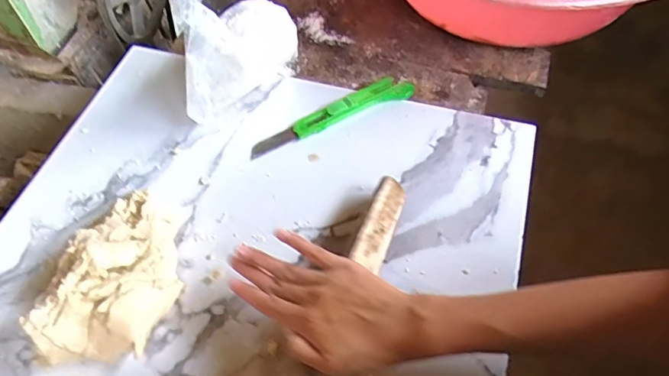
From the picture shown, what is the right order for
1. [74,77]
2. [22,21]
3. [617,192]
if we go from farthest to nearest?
[617,192]
[74,77]
[22,21]

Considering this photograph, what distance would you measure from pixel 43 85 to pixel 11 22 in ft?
0.418

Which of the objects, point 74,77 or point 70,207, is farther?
point 74,77

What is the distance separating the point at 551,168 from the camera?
5.249ft

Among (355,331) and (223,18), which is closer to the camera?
(355,331)

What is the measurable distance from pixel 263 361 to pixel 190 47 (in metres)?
0.300

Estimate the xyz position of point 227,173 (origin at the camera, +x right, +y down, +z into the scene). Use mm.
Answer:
(-111, -15, 507)

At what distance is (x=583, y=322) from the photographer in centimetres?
33.0

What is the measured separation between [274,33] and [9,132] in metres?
0.664

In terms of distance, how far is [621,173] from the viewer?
1.566 m

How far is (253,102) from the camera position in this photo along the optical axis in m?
0.560

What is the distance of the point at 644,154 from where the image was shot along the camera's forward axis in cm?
150.7

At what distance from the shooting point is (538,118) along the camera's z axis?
5.117ft

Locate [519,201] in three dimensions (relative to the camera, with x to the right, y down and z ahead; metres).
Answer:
(0.181, 0.013, 0.476)

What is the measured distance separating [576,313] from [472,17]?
33.2 cm

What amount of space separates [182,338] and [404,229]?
0.727ft

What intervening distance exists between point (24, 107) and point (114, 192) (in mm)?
529

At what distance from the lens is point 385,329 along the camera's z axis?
352 millimetres

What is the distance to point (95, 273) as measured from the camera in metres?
0.397

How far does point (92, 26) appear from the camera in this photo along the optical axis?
92.1cm

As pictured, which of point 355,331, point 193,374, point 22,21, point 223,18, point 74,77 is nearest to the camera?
point 355,331

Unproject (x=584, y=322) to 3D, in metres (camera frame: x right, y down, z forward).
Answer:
(0.170, 0.091, 0.330)

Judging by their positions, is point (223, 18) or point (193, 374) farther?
point (223, 18)
